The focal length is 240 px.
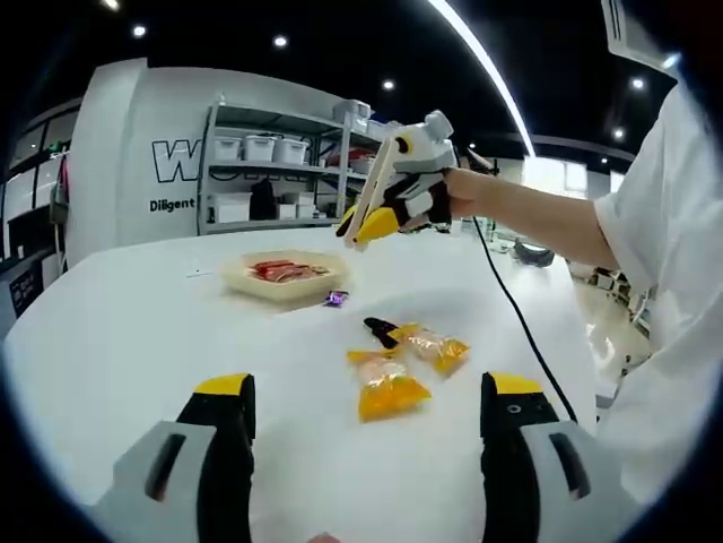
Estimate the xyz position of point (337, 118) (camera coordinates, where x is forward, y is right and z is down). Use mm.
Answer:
(2401, -346, -1840)

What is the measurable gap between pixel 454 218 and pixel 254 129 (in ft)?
8.625

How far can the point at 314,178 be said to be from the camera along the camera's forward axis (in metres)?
2.802

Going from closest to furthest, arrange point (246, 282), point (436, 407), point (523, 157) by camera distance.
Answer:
point (436, 407)
point (246, 282)
point (523, 157)

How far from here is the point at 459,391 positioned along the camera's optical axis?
0.537 ft

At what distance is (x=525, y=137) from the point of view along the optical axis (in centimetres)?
286.6

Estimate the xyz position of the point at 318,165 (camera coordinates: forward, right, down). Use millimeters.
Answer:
(2589, -572, -1268)

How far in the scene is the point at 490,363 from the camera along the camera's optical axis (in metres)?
0.199

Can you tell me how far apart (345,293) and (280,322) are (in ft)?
0.373

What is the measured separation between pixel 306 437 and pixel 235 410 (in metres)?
0.069

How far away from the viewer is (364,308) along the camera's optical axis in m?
0.315

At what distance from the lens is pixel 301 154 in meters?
2.077

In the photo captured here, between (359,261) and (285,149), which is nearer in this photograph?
(359,261)

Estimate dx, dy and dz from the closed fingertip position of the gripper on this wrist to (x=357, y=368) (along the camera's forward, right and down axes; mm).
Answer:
(67, -5, 30)

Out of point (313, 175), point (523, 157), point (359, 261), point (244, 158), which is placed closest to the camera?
point (359, 261)

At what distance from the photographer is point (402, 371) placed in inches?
6.62

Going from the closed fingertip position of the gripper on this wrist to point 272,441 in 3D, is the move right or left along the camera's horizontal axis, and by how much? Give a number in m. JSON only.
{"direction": "left", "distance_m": 0.054}

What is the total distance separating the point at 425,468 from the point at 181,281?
45.3 cm

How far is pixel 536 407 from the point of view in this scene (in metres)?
0.065

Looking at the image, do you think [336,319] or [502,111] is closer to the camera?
[336,319]

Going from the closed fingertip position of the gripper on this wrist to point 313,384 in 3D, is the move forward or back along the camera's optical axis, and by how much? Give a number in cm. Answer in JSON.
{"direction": "forward", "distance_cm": 4.3}

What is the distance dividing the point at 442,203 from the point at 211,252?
0.602 metres

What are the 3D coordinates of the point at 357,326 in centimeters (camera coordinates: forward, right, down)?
(26.4, -1.0, 6.0)

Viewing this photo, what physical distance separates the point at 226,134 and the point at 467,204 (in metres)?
2.617

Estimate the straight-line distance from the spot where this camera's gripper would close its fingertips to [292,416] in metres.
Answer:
0.065

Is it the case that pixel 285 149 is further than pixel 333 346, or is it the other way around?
pixel 285 149

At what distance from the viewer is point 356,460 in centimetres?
10.4
